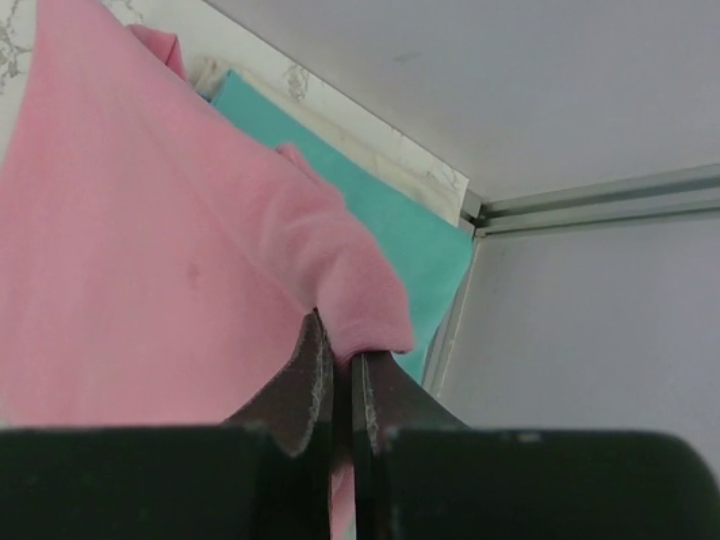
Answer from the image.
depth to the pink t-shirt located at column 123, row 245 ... 0.239 m
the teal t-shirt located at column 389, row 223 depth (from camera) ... 0.397 m
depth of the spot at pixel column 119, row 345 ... 0.241 m
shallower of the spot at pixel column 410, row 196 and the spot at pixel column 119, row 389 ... The spot at pixel column 119, row 389
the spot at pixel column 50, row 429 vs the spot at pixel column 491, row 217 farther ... The spot at pixel column 491, row 217
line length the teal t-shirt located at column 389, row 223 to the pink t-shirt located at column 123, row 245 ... 0.206 m
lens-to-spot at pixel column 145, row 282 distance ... 0.236 m
